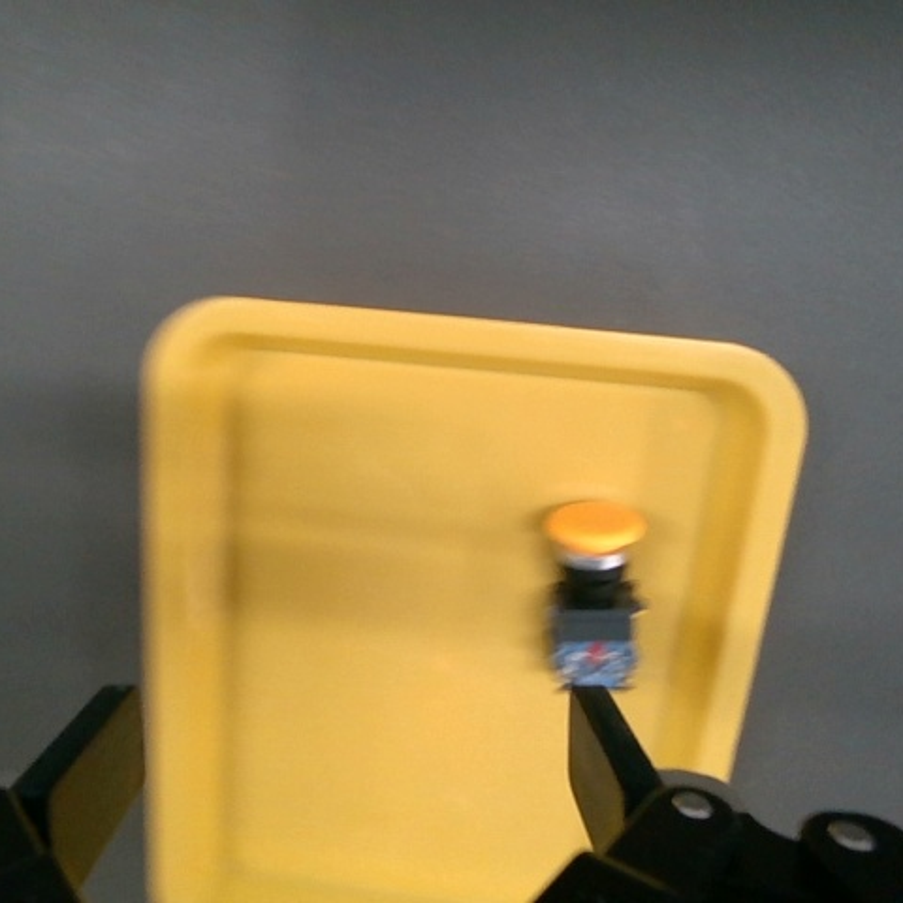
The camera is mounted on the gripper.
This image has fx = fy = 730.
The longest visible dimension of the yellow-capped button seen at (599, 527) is 42 millimeters.
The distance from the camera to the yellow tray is 364 millimeters.
